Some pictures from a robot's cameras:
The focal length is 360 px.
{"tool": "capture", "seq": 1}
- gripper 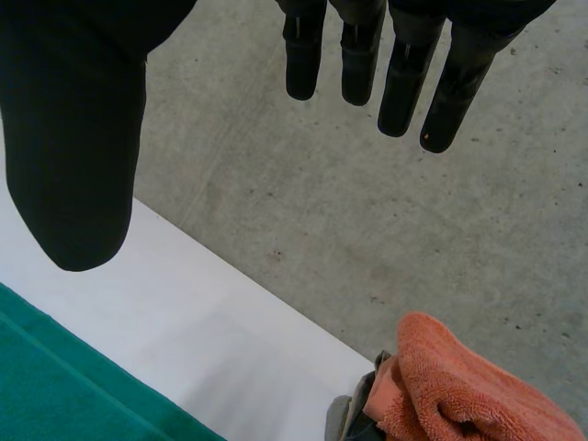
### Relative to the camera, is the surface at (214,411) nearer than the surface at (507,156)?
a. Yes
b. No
a

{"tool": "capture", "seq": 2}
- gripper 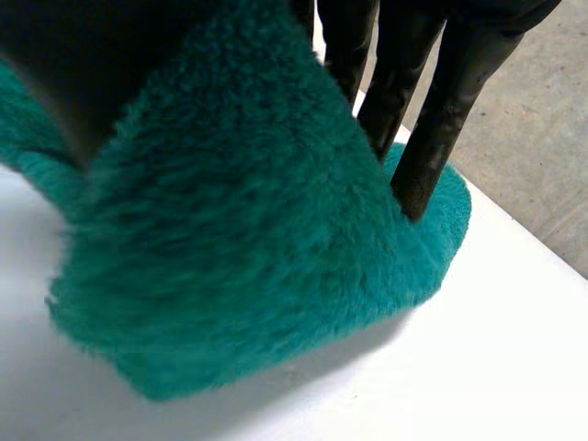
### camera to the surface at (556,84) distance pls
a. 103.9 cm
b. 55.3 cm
b

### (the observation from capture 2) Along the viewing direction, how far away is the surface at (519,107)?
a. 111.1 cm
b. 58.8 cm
b

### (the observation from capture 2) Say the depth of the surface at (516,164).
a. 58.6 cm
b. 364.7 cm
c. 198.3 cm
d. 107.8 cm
a

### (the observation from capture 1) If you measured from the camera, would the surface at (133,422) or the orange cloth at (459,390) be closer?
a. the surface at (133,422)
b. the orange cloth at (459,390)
b

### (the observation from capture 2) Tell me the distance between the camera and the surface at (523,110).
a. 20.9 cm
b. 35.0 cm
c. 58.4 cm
c

